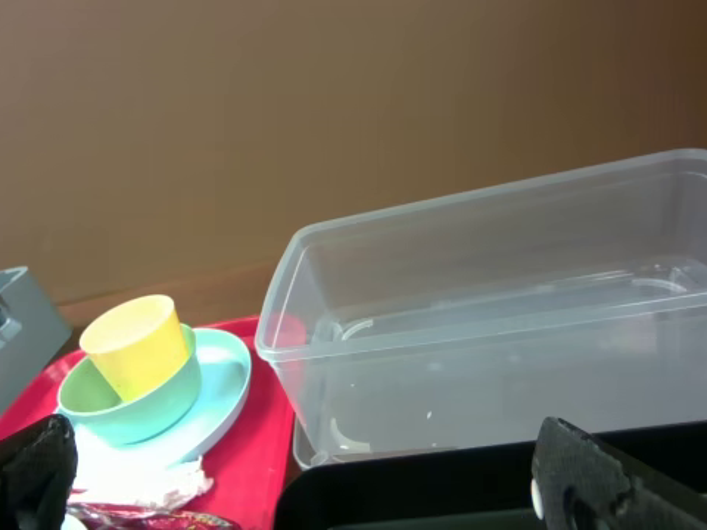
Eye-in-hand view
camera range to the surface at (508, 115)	56.3 cm.
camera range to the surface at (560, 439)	9.1 cm.
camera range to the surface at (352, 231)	40.9 cm.
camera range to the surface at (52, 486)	8.1 cm.
